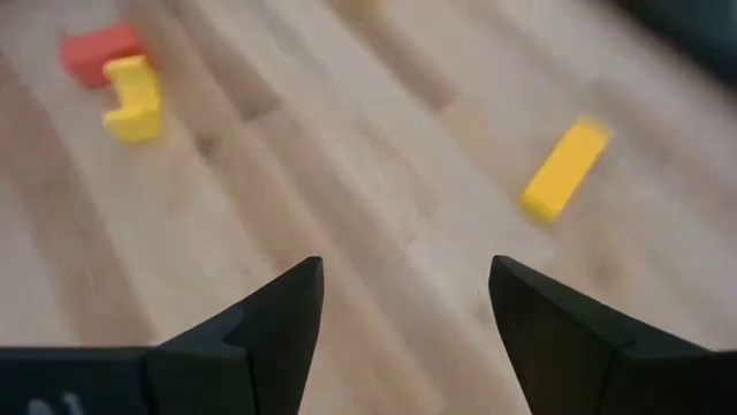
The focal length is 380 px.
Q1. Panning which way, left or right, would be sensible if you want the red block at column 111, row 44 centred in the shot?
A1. Left

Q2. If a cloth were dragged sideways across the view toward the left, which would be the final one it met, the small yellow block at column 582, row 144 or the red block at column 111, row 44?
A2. The red block

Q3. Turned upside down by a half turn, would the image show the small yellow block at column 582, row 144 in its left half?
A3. Yes

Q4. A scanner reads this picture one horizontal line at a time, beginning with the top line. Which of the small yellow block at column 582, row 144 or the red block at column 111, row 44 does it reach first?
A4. The red block

